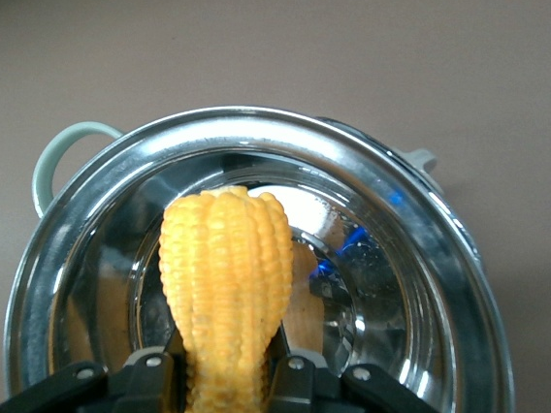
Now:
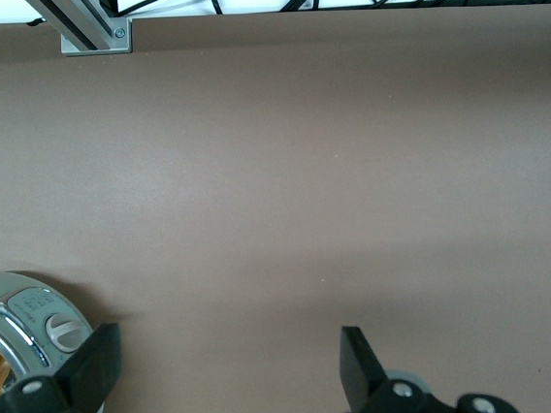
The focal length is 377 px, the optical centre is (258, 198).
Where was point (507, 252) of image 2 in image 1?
out of view
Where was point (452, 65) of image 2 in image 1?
out of view
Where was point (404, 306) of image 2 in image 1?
out of view
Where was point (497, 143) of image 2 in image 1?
out of view
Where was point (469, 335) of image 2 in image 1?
out of view
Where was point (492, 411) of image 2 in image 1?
on the gripper
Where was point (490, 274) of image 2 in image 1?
out of view
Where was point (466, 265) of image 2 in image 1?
out of view
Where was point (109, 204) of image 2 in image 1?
[375, 38]
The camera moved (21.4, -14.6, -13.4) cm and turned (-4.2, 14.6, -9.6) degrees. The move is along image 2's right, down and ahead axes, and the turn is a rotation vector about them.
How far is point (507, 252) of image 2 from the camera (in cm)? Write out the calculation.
Match in image 1: out of view, so can't triangulate
Depth ~ 44.1 cm
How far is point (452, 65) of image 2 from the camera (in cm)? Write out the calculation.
Match in image 1: out of view, so can't triangulate
Depth ~ 45.2 cm
